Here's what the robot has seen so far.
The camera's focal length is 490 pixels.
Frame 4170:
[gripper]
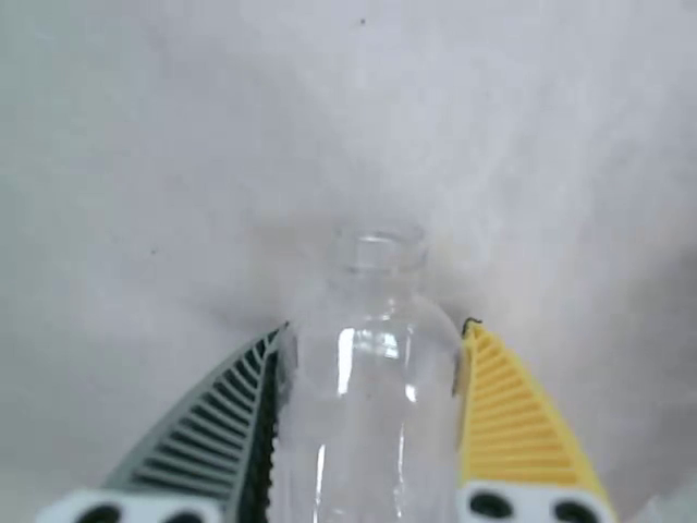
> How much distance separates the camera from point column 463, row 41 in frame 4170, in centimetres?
Roughly 10.3 cm.
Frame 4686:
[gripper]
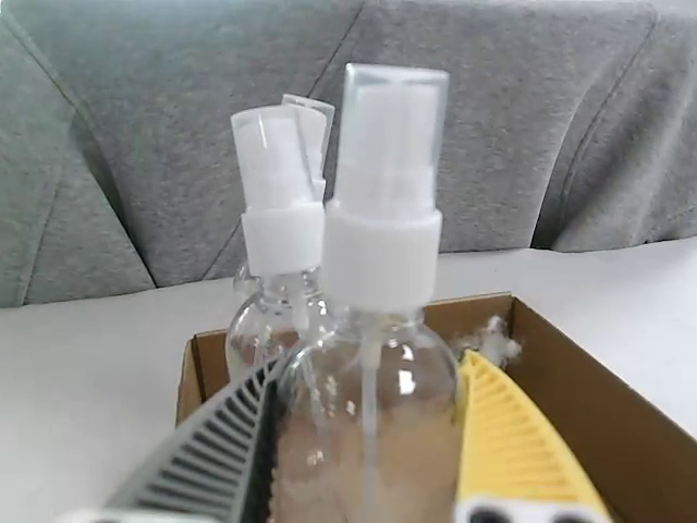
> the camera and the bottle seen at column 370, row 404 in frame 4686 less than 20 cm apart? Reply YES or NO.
YES
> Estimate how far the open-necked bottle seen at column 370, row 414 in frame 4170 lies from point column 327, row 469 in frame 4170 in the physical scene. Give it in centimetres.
approx 1.8 cm
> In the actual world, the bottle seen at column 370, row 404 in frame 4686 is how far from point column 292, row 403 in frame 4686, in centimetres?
That's roughly 1.7 cm.
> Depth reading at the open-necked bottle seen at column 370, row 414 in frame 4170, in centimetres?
The open-necked bottle seen at column 370, row 414 in frame 4170 sits about 13.0 cm away.
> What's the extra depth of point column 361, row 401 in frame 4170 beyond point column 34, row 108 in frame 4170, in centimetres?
It's 2.1 cm farther away.
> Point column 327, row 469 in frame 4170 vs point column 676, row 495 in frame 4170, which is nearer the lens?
I'd say point column 327, row 469 in frame 4170.
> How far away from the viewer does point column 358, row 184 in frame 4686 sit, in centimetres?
That's 8.5 cm.
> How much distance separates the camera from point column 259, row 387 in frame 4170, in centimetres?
Maybe 11.9 cm.
